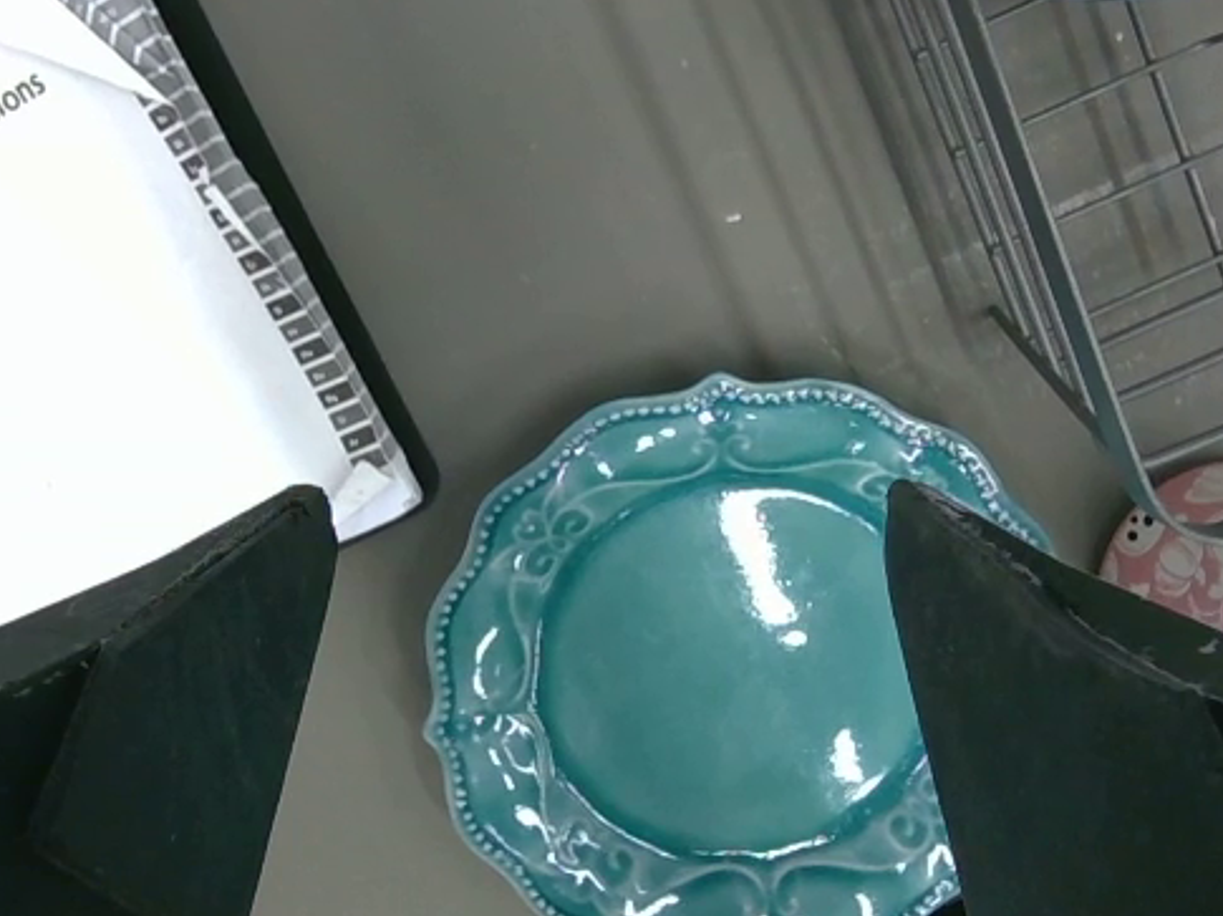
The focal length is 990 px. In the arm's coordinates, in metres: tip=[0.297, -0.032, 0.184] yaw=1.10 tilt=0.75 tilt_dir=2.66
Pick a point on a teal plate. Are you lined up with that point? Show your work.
Teal plate: pixel (724, 710)
Going straight down, the gripper lands at: (606, 378)
Offset right in the image ≈ 0.038 m
Offset up in the image ≈ -0.111 m
Image right, in the arm's axes = (cos(yaw), sin(yaw)) = (cos(1.10), sin(1.10)) = (0.454, 0.891)
Image up, in the arm's axes = (-sin(yaw), cos(yaw)) = (-0.891, 0.454)
Move = offset right * image right + offset up * image up = 0.038 * (0.454, 0.891) + (-0.111) * (-0.891, 0.454) = (0.116, -0.017) m
Target = tip + move = (0.297, -0.032) + (0.116, -0.017) = (0.413, -0.049) m
Length of the move = sqrt(0.116^2 + (-0.017)^2) = 0.117 m
Lined up (within 0.02 m)? 0.117 >= 0.02, so no
